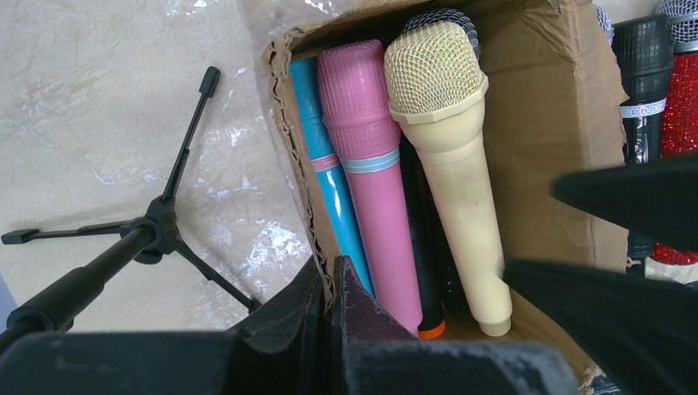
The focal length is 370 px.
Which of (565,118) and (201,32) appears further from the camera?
(201,32)

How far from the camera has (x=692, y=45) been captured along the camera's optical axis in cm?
27.4

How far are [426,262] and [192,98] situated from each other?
0.215m

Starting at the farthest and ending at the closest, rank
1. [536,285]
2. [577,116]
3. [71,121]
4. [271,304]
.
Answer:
[71,121] > [577,116] > [536,285] > [271,304]

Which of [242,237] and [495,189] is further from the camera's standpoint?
[242,237]

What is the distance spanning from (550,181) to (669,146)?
6.85 inches

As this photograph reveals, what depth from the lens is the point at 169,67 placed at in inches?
10.91

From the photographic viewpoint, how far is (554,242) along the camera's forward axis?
22.4cm

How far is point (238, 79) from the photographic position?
11.19 inches

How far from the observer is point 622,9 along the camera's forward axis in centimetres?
29.7

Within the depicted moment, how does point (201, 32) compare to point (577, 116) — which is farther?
point (201, 32)

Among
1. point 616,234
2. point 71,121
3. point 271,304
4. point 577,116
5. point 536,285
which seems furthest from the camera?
point 71,121

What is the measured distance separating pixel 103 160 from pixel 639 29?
0.414m

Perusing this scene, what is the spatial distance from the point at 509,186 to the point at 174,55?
0.842 ft

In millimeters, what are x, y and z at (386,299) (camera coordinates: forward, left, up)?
(258, -26, -71)

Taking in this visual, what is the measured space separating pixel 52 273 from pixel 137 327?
0.082 metres

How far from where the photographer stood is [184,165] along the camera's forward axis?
0.284m

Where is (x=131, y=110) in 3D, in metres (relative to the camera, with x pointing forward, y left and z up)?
(0.283, 0.166, 0.066)

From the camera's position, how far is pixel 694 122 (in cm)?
29.0

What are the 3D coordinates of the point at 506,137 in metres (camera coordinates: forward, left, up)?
(0.232, -0.099, 0.038)

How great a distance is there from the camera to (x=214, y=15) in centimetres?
27.1

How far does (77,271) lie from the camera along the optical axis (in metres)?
0.190

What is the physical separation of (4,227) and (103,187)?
86mm
